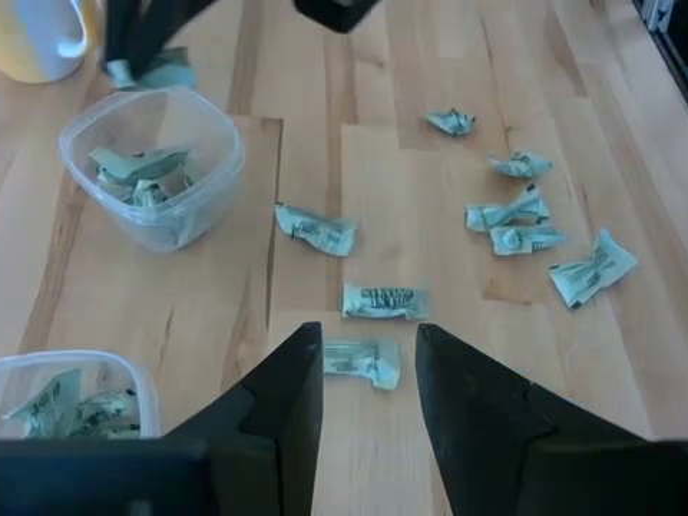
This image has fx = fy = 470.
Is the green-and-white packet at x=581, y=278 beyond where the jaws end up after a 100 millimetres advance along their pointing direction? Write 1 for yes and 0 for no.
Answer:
1
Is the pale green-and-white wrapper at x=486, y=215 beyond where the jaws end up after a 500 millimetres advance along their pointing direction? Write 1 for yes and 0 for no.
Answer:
0
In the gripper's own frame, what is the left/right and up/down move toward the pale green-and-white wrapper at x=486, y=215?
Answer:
Right 95 millimetres, down 22 millimetres.
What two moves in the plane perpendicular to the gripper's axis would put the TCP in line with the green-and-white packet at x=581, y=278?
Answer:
Right 152 millimetres, down 56 millimetres.
